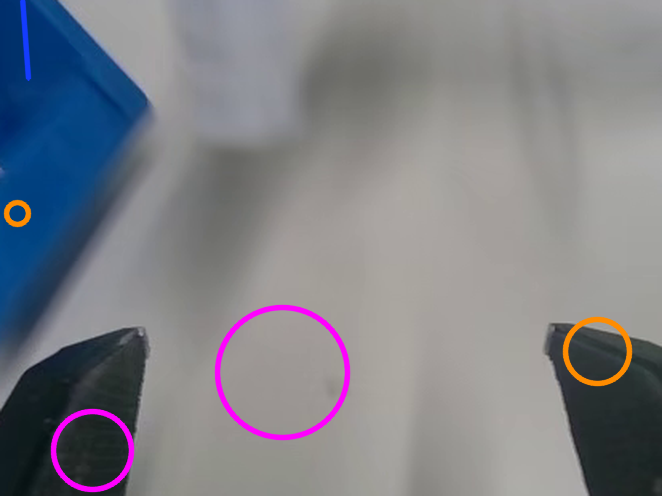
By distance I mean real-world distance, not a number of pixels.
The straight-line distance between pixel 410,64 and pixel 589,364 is 26 centimetres.
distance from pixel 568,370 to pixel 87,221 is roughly 17 centimetres
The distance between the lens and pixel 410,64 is 32 centimetres.
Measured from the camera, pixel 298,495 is 15 centimetres away.
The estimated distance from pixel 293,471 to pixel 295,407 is 2 centimetres.
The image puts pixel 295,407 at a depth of 17 centimetres.
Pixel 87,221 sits 22 centimetres from the camera.
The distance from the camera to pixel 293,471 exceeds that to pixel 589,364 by 6 centimetres.
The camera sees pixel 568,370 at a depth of 10 centimetres.
